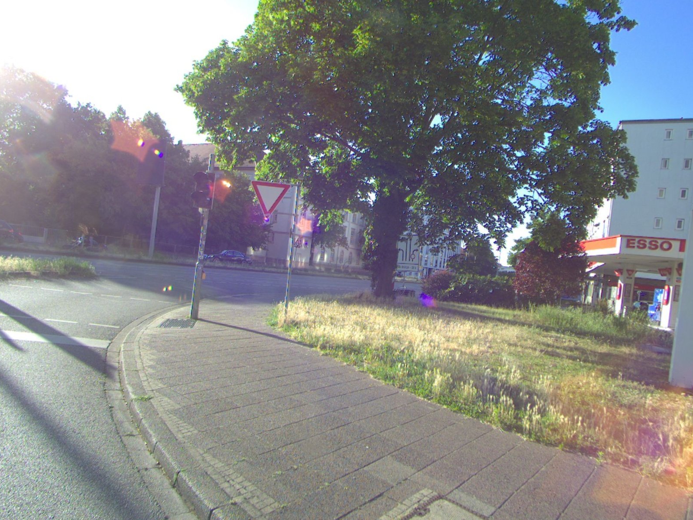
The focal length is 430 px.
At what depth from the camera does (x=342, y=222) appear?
14281 millimetres

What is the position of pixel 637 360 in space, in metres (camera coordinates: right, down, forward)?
(5.78, 1.93, 8.47)

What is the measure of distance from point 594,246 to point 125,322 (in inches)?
989

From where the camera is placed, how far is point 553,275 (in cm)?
1571

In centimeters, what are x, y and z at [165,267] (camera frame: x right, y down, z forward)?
(-1064, 43, 2514)

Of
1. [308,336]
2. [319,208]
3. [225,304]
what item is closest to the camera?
[308,336]

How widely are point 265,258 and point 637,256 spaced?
48.6 m

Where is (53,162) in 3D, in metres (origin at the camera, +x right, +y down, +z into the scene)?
(-28.98, -9.25, 42.47)

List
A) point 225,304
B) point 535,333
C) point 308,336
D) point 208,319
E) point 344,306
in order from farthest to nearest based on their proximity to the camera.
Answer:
point 344,306 → point 225,304 → point 535,333 → point 208,319 → point 308,336

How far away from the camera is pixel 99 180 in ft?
131

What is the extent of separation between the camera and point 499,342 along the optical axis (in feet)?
29.0

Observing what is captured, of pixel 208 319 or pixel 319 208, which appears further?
pixel 319 208

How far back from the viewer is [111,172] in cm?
3881

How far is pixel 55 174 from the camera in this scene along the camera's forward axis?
4115cm

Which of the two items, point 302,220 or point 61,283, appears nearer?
point 61,283

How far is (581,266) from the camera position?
15838 mm

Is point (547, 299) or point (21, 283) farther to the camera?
point (547, 299)

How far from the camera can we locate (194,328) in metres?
8.28

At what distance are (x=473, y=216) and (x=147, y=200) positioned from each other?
3729cm

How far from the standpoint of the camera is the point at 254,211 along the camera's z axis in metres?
53.7

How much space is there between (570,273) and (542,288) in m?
1.11

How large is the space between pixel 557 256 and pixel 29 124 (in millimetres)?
59087

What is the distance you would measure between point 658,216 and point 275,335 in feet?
152
